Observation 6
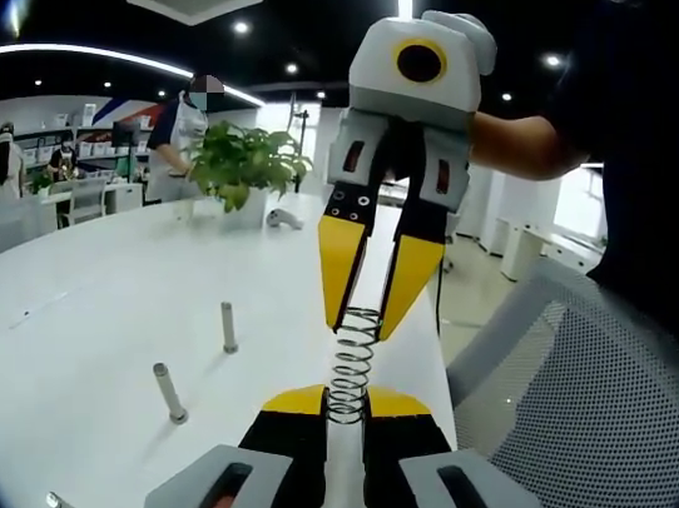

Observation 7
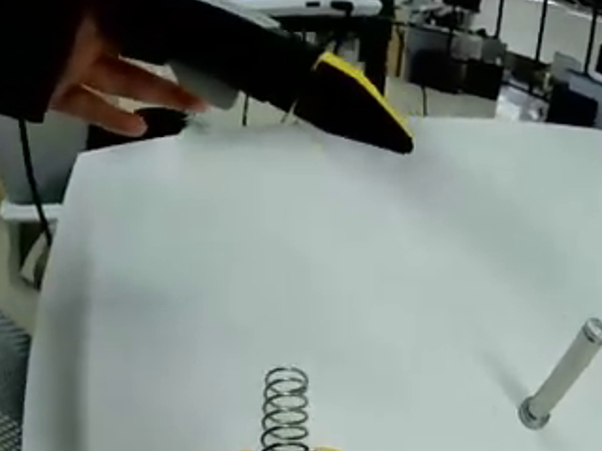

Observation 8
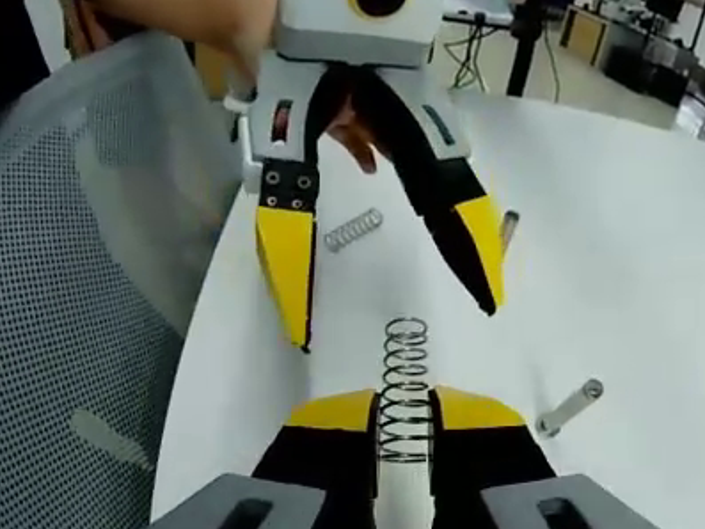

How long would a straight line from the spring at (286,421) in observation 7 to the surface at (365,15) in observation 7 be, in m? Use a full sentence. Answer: The real-world distance between the spring at (286,421) in observation 7 and the surface at (365,15) in observation 7 is approximately 0.36 m.
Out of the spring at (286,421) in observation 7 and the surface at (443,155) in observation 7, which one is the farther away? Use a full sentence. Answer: Comparing the surface at (443,155) in observation 7 and the spring at (286,421) in observation 7, the more distant object is the surface at (443,155) in observation 7.
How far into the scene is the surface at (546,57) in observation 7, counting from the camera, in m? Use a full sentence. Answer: The depth at the surface at (546,57) in observation 7 is 4.63 m.
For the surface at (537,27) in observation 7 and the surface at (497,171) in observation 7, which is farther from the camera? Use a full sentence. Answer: Between the surface at (537,27) in observation 7 and the surface at (497,171) in observation 7, the more distant from the lens is the surface at (537,27) in observation 7.
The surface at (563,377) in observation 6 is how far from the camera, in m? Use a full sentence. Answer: The camera sees the surface at (563,377) in observation 6 at a depth of 0.14 m.
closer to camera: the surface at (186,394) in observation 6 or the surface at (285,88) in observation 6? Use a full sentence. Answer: In the depth comparison of the surface at (186,394) in observation 6 and the surface at (285,88) in observation 6, the closer one is the surface at (186,394) in observation 6.
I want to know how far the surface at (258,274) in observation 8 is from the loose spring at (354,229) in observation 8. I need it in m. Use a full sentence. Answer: The surface at (258,274) in observation 8 and the loose spring at (354,229) in observation 8 are 0.09 m apart.
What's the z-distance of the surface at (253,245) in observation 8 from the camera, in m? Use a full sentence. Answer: The estimated depth of the surface at (253,245) in observation 8 from the camera is 0.30 m.
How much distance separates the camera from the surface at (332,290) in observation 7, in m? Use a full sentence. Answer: The distance from the camera to the surface at (332,290) in observation 7 is 0.22 m.
